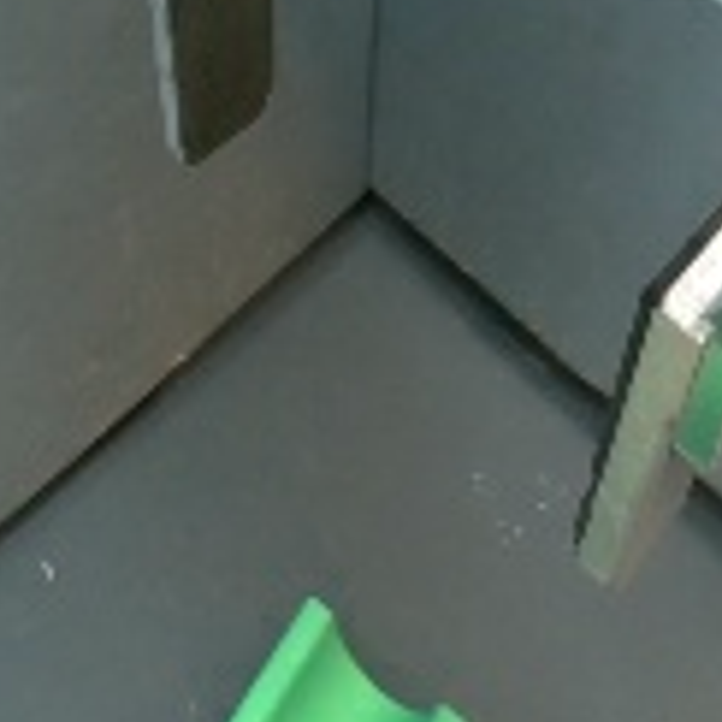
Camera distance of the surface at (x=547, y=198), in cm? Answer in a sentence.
The surface at (x=547, y=198) sits 37.4 cm from the camera.

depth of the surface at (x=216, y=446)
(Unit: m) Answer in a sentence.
The depth of the surface at (x=216, y=446) is 0.357 m.

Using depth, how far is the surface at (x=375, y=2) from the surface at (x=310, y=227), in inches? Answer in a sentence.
The estimated distance from the surface at (x=310, y=227) to the surface at (x=375, y=2) is 3.2 in.

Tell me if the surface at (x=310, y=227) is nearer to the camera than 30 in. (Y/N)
Y

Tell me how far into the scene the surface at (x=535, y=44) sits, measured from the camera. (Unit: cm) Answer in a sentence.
The surface at (x=535, y=44) lies at roughly 38.0 cm from the camera.

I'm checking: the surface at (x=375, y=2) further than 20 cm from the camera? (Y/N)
Y

